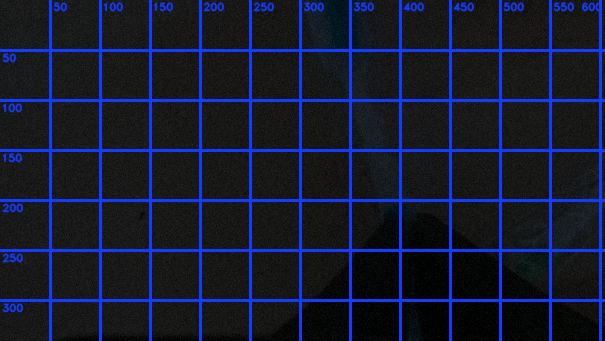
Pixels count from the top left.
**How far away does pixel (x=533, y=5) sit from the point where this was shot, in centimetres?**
Approx. 11.9 centimeters

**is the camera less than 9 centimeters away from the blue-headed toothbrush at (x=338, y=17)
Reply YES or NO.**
NO

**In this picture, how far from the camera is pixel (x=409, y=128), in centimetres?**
Approx. 12.3 centimeters

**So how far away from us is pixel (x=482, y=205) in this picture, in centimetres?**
Approx. 12.1 centimeters

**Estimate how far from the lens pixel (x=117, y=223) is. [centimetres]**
Approx. 13.2 centimeters

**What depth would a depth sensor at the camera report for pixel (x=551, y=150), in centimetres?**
Approx. 11.9 centimeters

